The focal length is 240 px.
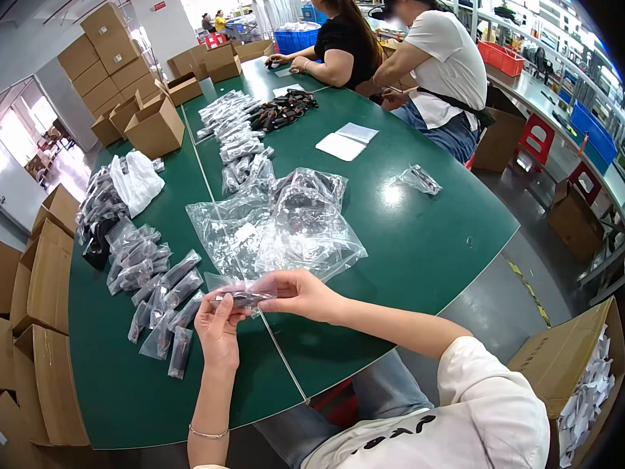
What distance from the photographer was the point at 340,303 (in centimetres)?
30.8

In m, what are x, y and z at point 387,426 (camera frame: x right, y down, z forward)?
(0.162, 0.376, 0.346)

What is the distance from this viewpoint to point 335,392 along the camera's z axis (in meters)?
0.924

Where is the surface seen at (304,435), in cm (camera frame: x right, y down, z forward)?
(-0.4, 43.3, 38.4)

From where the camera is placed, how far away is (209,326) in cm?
29.4

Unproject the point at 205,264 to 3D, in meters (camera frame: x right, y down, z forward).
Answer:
(-0.220, 0.062, 0.456)

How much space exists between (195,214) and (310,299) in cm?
32.2

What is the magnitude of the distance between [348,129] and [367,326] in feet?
1.722

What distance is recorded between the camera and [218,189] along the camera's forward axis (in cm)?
57.1

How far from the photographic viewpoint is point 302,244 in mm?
450

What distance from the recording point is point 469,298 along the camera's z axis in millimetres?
1022

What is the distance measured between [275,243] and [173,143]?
1.832 feet

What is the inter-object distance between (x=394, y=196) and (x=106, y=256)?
29.88 inches

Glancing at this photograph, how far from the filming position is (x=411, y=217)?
0.453 meters

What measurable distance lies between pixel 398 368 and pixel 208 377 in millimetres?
376

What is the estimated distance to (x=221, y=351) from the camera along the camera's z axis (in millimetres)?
287

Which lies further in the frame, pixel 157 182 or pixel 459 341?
pixel 157 182

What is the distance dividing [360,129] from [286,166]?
0.236m

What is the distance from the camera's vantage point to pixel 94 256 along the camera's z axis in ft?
1.548
